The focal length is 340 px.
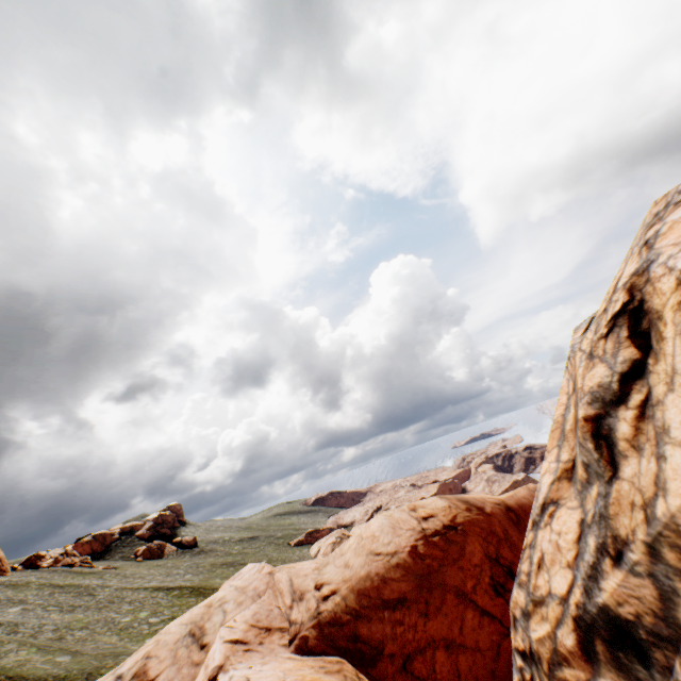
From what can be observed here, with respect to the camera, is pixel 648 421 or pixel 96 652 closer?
pixel 648 421

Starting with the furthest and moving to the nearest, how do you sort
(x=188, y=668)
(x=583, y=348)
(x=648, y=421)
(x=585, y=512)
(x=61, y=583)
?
(x=61, y=583), (x=188, y=668), (x=583, y=348), (x=585, y=512), (x=648, y=421)

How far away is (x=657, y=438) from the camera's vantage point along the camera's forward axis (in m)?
6.02

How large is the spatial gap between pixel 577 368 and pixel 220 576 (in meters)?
74.9

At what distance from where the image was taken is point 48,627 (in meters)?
36.2

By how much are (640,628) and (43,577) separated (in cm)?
7756

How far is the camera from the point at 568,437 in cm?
879

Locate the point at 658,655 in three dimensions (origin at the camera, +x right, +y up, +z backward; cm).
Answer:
(505, -502, -542)

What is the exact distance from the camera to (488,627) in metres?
11.9

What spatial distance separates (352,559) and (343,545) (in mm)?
1322

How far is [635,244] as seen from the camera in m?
8.09

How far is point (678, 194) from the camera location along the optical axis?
7.36 meters

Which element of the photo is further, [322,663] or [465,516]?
[465,516]

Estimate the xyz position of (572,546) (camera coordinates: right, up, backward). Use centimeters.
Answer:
(498, -441, -729)

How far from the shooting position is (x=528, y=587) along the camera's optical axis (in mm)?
8078

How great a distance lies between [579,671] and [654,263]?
796 cm

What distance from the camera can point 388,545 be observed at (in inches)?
555

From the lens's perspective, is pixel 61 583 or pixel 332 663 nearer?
pixel 332 663

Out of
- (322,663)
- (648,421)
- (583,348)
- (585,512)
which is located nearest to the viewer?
(648,421)

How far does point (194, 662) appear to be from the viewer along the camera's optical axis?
40.1ft

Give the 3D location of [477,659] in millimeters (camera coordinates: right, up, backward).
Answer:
(4587, -10690, -11422)

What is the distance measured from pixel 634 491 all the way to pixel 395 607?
31.7 feet

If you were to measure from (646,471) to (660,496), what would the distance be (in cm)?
56
